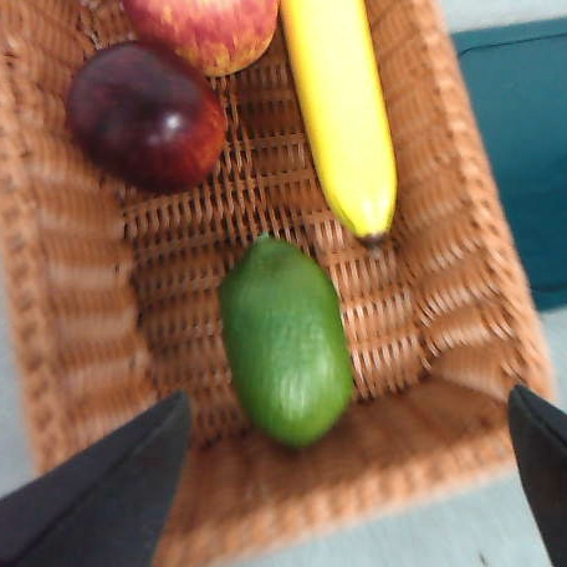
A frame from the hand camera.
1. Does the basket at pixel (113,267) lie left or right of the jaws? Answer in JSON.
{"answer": "left"}
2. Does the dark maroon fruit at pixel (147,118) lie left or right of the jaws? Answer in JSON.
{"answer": "left"}
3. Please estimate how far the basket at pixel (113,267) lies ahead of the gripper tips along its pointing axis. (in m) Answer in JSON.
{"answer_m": 0.132}
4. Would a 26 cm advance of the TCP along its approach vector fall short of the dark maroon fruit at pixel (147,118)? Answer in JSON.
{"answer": false}
